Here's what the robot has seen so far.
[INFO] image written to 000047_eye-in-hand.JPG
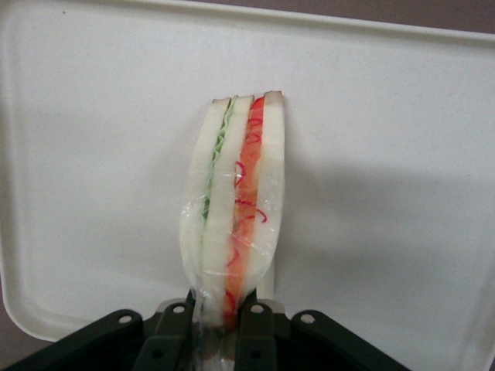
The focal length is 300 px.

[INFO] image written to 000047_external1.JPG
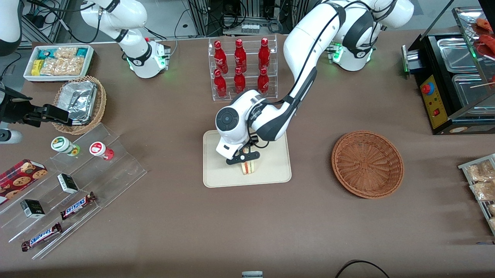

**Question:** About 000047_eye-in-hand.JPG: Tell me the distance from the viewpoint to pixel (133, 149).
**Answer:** 21.4cm

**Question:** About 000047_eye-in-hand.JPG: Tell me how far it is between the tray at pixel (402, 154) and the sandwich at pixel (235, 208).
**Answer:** 12.2cm

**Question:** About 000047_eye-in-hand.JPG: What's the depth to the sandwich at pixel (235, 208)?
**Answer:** 14.1cm

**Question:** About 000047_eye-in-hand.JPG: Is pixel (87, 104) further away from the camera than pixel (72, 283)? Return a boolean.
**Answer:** false

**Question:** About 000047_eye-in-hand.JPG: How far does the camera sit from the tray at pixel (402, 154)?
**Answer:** 19.4cm

